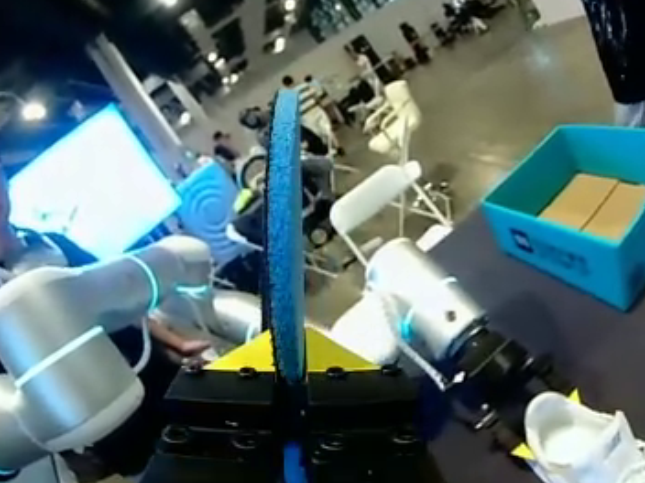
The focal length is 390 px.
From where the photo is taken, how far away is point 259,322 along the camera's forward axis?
0.628 meters

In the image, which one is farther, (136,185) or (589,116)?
(589,116)

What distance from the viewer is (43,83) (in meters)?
4.949

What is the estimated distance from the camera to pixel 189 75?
640.6 cm

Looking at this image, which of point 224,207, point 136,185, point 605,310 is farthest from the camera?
point 224,207

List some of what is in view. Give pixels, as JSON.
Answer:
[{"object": "shoe", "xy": [609, 461]}, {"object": "insole", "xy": [286, 214]}]

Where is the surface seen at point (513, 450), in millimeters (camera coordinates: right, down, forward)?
(247, 278, 401)

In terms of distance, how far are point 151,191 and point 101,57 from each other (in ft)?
17.496

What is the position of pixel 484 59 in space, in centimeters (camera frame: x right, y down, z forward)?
(282.8, -298.3, 561.3)

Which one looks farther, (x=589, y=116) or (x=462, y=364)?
(x=589, y=116)

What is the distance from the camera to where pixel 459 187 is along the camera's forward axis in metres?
2.978

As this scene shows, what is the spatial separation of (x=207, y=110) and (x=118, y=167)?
5.513 metres

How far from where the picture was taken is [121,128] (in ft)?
5.461

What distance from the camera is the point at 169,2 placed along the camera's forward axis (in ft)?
17.332

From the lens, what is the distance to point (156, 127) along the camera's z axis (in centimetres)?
586.5

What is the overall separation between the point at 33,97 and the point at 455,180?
6.651 metres

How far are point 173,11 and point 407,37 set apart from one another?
14.832 ft

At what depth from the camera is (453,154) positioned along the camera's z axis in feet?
11.683
